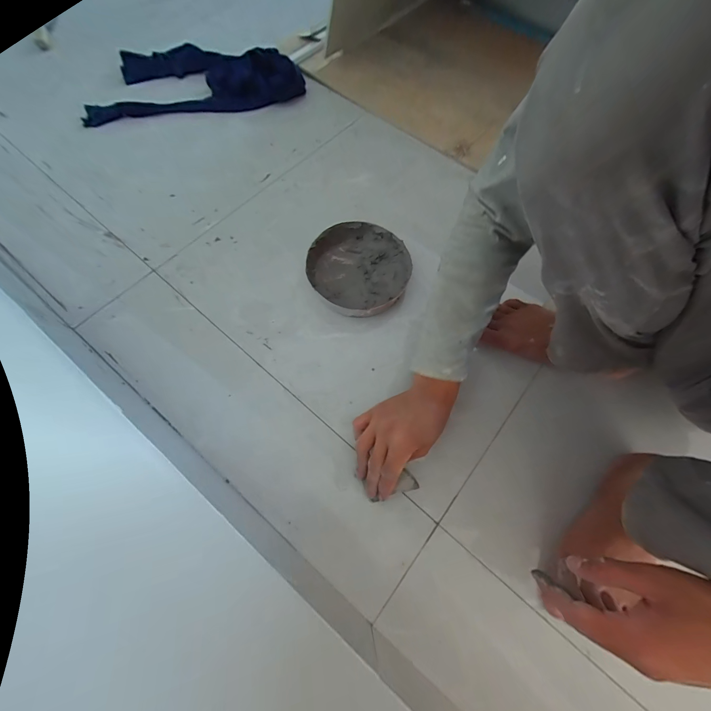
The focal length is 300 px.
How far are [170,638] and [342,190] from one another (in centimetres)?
68.9

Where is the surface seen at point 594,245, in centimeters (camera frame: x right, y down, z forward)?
(14.8, -6.9, 18.6)

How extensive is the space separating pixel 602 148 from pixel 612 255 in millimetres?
73

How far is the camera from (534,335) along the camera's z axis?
17.18 inches

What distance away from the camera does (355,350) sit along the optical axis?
0.471m

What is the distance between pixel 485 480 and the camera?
0.424 metres

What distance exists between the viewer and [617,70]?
0.121m

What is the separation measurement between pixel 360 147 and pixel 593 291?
61.3 centimetres

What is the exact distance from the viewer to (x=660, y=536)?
0.860ft

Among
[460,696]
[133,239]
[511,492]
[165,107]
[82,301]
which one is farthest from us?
[165,107]

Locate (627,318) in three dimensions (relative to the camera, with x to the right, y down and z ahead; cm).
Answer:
(21.2, -2.9, 23.2)

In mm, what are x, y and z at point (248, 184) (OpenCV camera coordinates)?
(-220, -352, 615)

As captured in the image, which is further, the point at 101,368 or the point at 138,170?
the point at 138,170

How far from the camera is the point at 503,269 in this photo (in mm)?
349

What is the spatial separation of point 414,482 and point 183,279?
0.489m

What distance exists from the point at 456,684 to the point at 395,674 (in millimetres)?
72

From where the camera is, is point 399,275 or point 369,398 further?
point 399,275

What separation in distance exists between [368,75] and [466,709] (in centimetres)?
125.0

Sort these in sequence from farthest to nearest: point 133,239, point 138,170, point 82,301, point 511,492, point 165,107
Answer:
point 165,107 > point 138,170 > point 133,239 > point 82,301 > point 511,492

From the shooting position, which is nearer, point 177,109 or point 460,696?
point 460,696

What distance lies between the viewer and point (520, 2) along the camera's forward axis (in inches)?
32.04

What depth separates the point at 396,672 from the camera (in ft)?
1.055

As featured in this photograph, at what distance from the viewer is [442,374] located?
1.206ft
